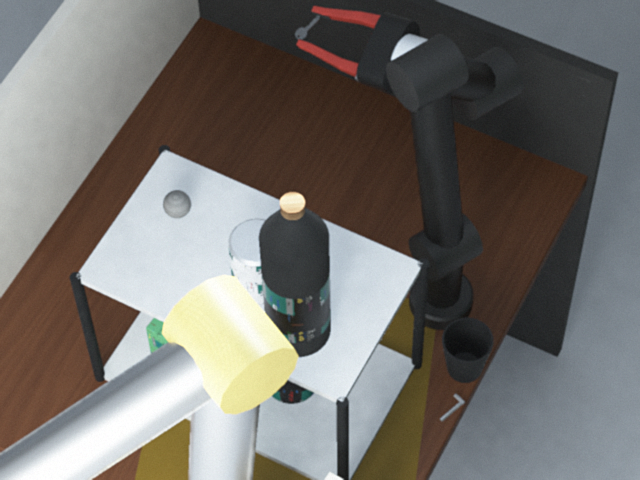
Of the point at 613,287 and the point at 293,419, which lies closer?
the point at 293,419

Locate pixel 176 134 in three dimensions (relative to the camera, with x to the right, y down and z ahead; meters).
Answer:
(-0.235, -0.173, 3.002)

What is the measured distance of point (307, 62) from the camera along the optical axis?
307.7 cm

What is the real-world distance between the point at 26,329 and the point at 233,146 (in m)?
0.460

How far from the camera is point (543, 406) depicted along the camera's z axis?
340.4cm

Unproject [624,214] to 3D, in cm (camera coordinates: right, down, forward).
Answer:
(60.3, -5.1, 362.6)

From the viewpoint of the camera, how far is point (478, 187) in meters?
2.939

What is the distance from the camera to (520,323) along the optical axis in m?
3.426

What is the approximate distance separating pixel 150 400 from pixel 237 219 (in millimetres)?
610

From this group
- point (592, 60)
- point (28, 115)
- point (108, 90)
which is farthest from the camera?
point (592, 60)

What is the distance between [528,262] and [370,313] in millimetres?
468

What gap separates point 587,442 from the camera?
336.4 cm

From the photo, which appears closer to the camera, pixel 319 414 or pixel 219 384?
pixel 219 384

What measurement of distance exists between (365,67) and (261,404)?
0.525m

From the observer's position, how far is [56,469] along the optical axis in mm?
2007

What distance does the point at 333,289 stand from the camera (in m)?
2.499

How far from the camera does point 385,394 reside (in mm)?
2732

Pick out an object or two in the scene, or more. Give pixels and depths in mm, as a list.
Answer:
- ball (177, 204): 2532 mm
